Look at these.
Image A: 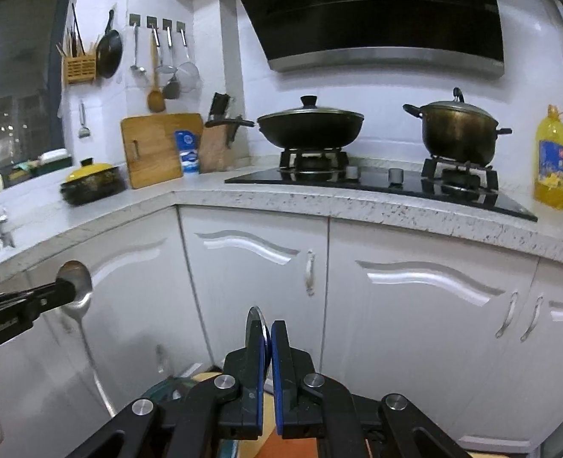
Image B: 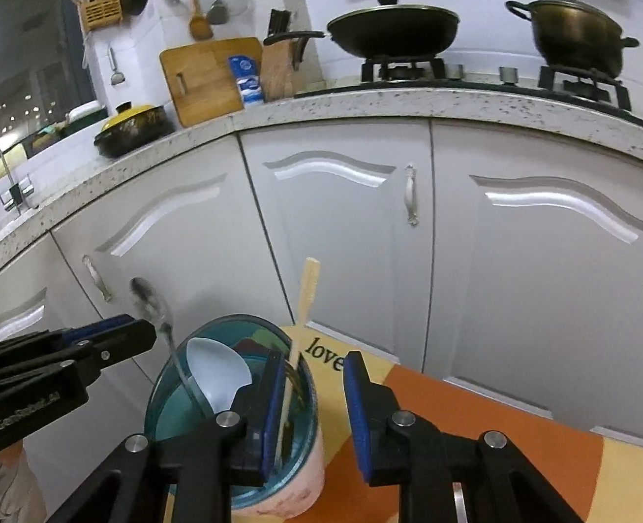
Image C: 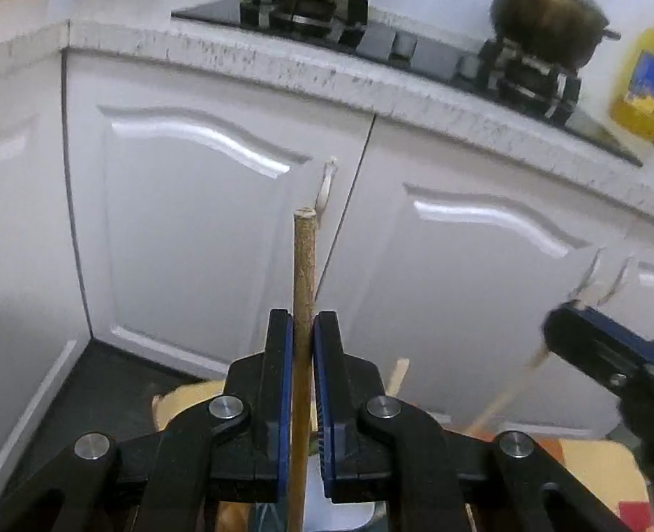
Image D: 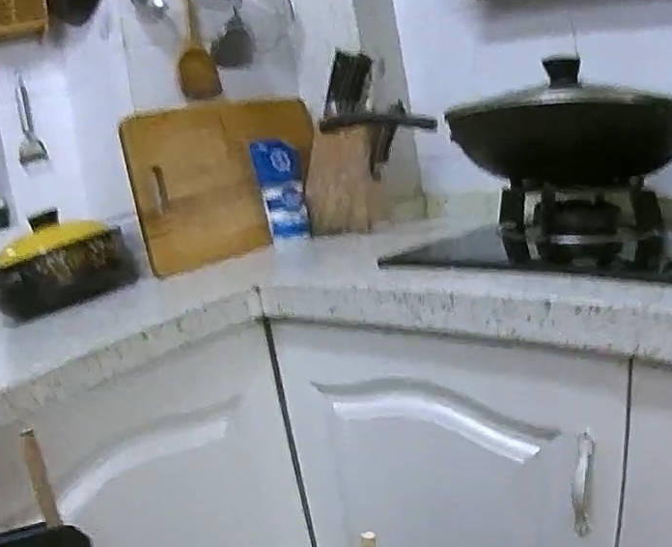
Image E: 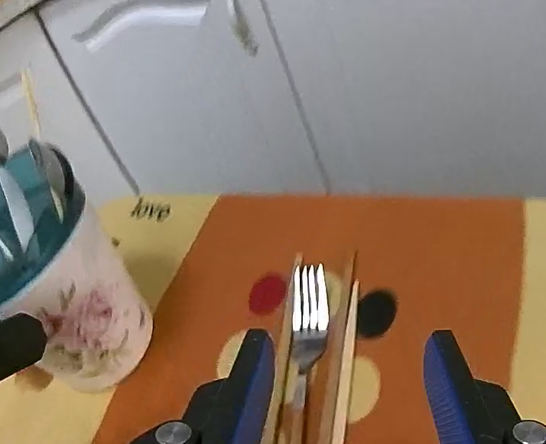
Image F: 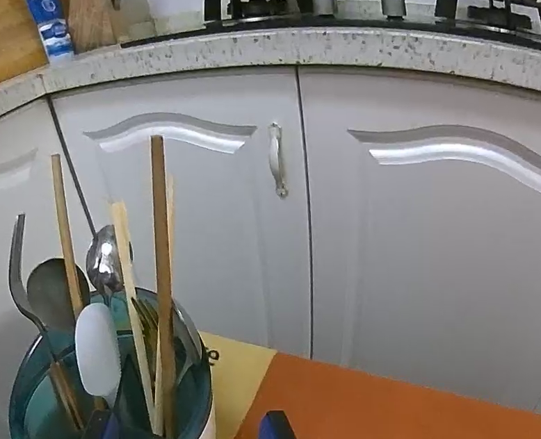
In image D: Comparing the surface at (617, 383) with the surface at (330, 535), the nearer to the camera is the surface at (617, 383).
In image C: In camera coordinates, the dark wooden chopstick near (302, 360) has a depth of 0.11 m.
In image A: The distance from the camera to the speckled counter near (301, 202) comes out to 0.51 m.
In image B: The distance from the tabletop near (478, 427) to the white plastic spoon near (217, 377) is 0.24 m.
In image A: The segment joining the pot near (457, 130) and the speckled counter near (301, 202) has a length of 0.44 m.
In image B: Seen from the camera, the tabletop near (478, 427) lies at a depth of 0.23 m.
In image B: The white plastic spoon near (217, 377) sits 0.19 m from the camera.
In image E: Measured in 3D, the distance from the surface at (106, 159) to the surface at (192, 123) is 0.25 m.
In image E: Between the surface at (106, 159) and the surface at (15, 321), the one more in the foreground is the surface at (15, 321).
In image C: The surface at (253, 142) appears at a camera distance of 0.54 m.
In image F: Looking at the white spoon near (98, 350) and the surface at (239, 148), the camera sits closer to the white spoon near (98, 350).
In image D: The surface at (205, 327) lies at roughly 0.66 m from the camera.
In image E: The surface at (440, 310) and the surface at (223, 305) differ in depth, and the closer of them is the surface at (440, 310).
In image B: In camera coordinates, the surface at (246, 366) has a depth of 0.18 m.
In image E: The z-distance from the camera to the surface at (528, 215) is 0.29 m.
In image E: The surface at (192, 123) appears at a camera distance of 0.79 m.
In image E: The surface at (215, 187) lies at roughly 0.90 m from the camera.
